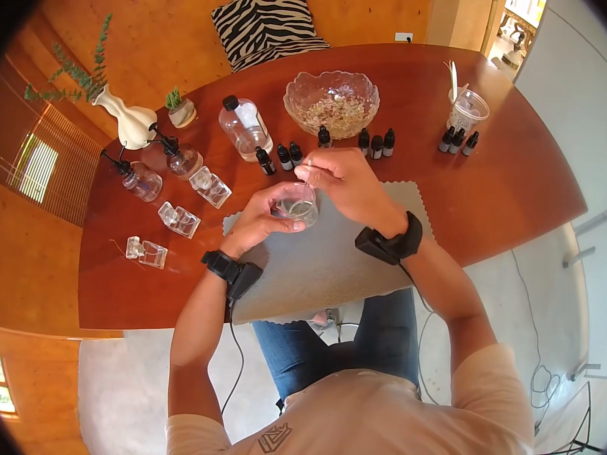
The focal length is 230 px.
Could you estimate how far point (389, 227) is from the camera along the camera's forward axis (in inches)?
10.52

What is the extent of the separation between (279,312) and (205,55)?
2138mm

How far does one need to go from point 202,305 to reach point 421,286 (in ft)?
1.118

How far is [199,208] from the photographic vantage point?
47.7cm

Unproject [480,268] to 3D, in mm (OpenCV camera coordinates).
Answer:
(1032, 227, 1059)

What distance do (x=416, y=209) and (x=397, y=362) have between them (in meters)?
0.366

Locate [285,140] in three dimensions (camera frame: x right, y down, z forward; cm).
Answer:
(-4.0, -19.1, 48.7)

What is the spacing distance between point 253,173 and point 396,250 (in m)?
0.337

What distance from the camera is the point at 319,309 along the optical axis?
391 mm

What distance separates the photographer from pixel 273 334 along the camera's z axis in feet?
1.844

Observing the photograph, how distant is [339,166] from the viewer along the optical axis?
25.6 cm

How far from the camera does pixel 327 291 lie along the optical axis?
14.76 inches

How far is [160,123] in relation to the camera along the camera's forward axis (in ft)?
1.917

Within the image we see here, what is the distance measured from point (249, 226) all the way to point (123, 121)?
57.0cm

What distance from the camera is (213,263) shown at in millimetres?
345

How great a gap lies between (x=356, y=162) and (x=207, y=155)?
16.16 inches

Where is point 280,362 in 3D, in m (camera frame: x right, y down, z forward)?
(-0.062, 0.347, 0.528)

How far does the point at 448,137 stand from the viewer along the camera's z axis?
37.9 cm
